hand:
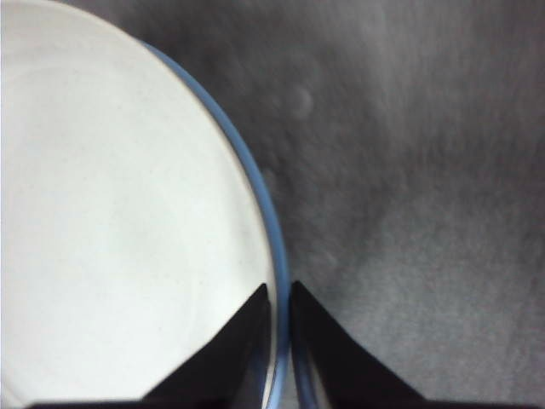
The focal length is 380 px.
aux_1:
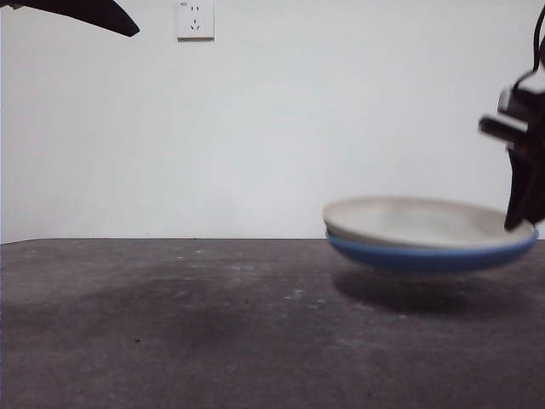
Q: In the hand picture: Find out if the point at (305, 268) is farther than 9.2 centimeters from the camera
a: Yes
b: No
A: a
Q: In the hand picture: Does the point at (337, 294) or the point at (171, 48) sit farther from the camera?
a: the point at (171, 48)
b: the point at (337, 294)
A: a
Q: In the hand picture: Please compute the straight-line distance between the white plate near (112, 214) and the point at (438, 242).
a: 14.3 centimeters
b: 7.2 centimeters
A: a
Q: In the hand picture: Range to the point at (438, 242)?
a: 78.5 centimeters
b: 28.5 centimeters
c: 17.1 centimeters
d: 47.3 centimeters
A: c
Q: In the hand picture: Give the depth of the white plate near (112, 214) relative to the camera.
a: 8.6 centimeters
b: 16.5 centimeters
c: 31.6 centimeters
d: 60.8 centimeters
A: b
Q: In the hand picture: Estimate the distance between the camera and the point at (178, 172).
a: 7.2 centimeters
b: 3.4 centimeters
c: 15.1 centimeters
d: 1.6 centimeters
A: c
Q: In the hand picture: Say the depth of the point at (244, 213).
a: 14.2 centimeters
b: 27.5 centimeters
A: a
